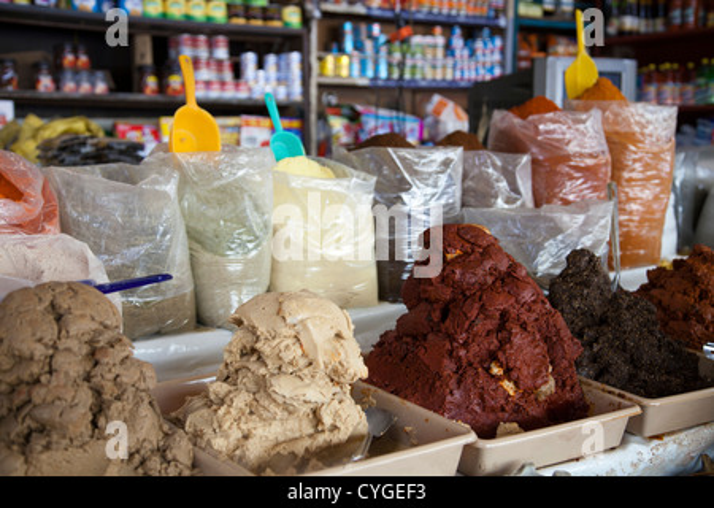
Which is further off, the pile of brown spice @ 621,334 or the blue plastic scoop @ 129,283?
The pile of brown spice.

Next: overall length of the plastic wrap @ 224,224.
0.38 m.

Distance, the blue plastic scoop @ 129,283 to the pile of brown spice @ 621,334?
0.92 m.

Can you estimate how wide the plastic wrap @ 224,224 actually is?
0.18 m.

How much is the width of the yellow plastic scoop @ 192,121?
0.09 m.

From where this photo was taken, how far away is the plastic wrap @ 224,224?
2.28 m.

